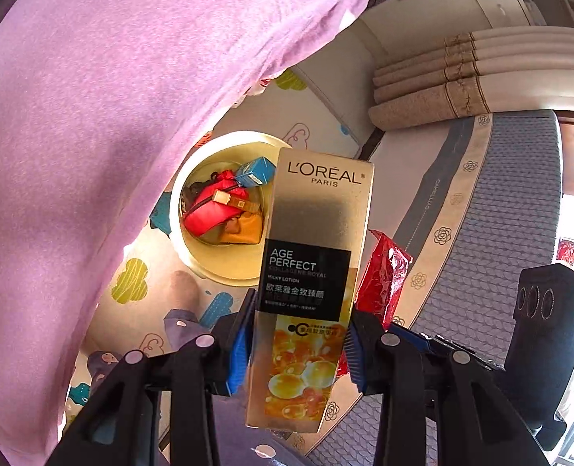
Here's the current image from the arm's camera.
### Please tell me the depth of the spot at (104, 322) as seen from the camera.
Looks like 54.7 cm.

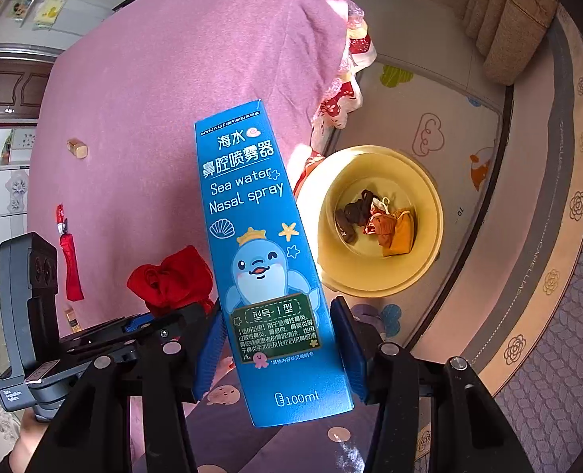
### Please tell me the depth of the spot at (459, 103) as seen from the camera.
Looks like 52.1 cm.

